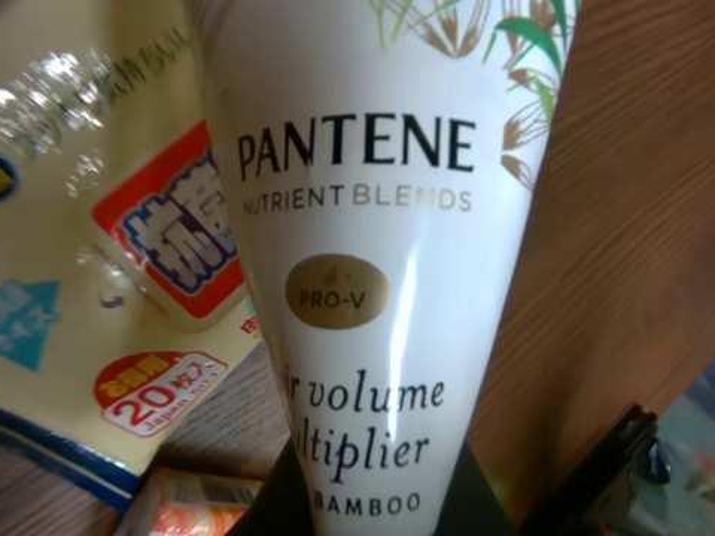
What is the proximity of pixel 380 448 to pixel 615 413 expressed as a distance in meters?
0.45

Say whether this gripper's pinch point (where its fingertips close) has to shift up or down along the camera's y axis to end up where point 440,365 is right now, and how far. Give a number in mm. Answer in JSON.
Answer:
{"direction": "up", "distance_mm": 23}

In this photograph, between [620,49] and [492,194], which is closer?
[492,194]

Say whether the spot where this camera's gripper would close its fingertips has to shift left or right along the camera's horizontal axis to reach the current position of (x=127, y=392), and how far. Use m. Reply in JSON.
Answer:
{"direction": "left", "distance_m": 0.072}

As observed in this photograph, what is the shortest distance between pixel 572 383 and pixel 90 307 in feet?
1.12

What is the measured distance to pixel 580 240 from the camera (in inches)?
12.48

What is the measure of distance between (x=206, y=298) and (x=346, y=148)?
0.11 m

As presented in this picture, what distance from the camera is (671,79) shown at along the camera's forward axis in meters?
0.32

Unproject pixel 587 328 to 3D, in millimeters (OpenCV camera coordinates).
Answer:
(170, 45, 355)

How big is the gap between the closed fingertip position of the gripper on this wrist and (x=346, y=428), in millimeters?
44

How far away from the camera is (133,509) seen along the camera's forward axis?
193 mm

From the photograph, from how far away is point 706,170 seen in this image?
0.39 meters

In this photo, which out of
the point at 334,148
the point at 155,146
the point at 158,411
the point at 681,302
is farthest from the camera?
the point at 681,302

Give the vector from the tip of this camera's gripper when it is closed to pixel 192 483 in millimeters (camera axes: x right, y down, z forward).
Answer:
(-68, 55, 104)

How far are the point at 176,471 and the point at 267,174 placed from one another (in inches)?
7.33

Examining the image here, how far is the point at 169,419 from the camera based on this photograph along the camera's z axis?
0.17 m

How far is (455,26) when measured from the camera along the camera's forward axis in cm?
5.1

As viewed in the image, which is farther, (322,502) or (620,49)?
(620,49)

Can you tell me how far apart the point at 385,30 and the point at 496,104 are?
0.048ft

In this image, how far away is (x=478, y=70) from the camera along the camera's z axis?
5.2 centimetres

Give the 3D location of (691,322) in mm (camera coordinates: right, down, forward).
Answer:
(324, 53, 461)

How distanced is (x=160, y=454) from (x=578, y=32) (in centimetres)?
29.2

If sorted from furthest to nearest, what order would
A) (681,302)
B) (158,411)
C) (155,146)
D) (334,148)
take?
(681,302) → (158,411) → (155,146) → (334,148)

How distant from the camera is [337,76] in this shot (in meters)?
0.05

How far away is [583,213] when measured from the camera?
31.0 cm

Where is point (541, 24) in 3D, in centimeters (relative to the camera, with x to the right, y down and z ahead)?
(2.1, -2.8, 5.6)
